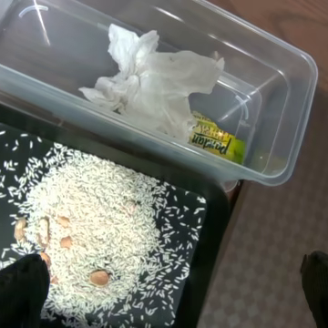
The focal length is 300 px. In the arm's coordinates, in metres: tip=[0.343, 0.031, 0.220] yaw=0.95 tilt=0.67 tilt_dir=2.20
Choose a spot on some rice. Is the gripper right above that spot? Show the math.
Rice: pixel (98, 219)
Spot straight below the gripper: (118, 233)
Gap right in the picture ≈ -0.021 m
Gap up in the picture ≈ 0.013 m
Picture right, in the arm's axes = (cos(yaw), sin(yaw)) = (cos(0.95), sin(0.95)) = (0.582, 0.813)
Picture up, in the arm's axes = (-sin(yaw), cos(yaw)) = (-0.813, 0.582)
Move = gap right × picture right + gap up × picture up = -0.021 × (0.582, 0.813) + 0.013 × (-0.813, 0.582) = (-0.023, -0.010) m
Goal = tip + move = (0.343, 0.031) + (-0.023, -0.010) = (0.320, 0.021) m
Distance to move = √((-0.023)² + (-0.010)²) = 0.025 m
Lined up (within 0.02 m)? 0.025 ≥ 0.02, so no
